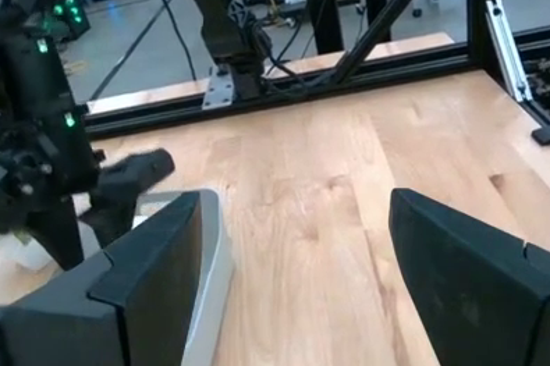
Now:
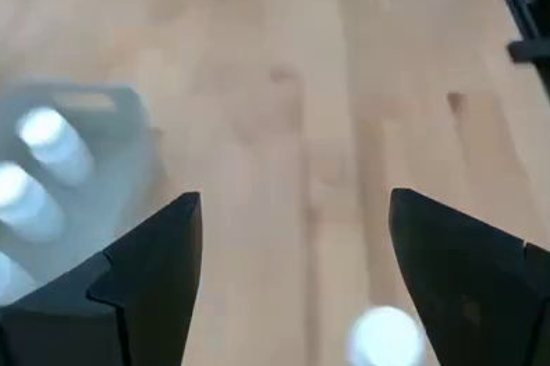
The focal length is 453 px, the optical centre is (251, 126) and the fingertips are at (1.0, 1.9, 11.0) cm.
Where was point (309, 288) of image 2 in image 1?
[397, 353]
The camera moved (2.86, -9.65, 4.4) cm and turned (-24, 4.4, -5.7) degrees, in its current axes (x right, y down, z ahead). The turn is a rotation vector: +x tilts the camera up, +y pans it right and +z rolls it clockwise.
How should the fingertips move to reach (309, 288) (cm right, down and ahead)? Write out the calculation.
Match in image 1: (397, 353)
Lens distortion: small
Corrected for the turn = (397, 353) rotated by (24, -4.4, 5.7) degrees = (334, 155)
Disparity in y = 155 − 288 = -133 px
Pixels from centre = 155 − 126 = 29 px
Depth = (focal length × move down − pixels from centre × move ahead) / disparity = (453 × (-9.65) − 29 × 4.4) / (-133) = (-4371.45 − 127.6) / (-133) = -4499.05 / (-133) = 33.8 cm
Right of the camera = (x − centre x) × depth / focal length = (309 − 251) × 33.8 / 453 = 4.3 cm
Down from the camera = (y − centre y) × depth / focal length = (288 − 126) × 33.8 / 453 = 12.1 cm
From the fingertips = (right, down, depth) − fingertips = (4.3, 12.1, 33.8) − (1.0, 1.9, 11.0) = (3.3, 10.2, 22.8) cm
Between the fingers? no
